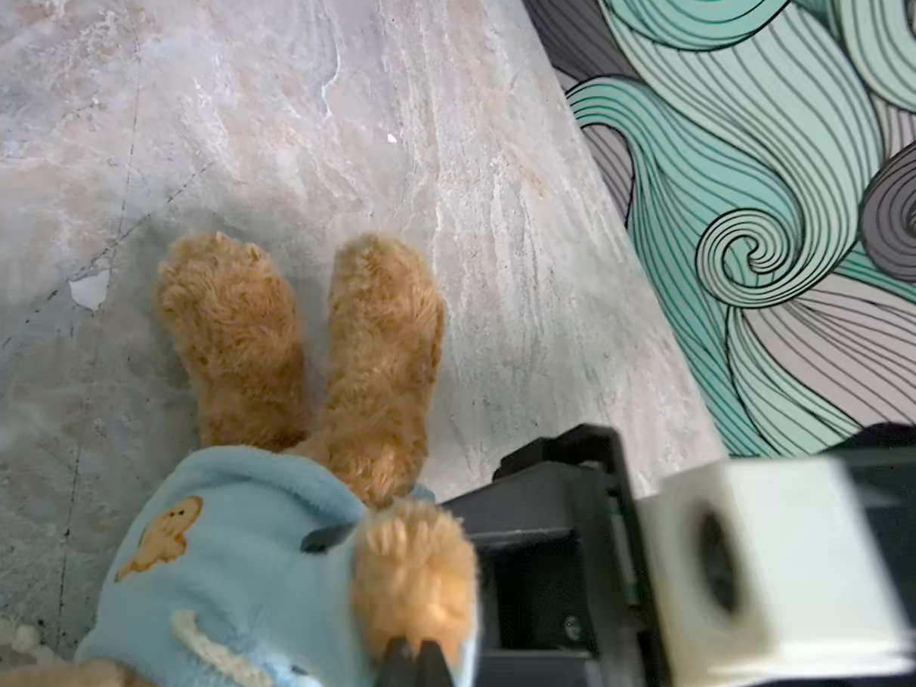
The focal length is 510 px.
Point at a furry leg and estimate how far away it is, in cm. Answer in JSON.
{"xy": [228, 301], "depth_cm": 22.7}
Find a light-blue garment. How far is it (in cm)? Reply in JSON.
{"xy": [283, 490], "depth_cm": 17.0}
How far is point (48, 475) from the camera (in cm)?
21.3
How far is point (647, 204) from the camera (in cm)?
65.7
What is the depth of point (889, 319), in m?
0.54
